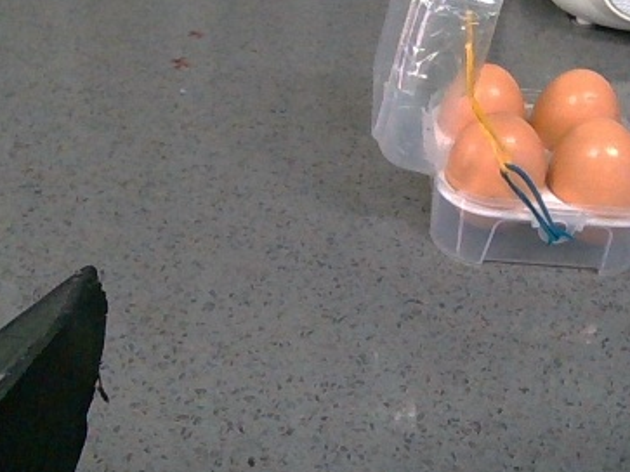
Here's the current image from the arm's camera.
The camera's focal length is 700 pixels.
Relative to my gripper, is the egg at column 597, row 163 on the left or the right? right
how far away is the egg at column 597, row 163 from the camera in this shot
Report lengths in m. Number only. 0.290
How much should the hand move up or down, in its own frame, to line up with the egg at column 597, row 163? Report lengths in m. down: 0.082
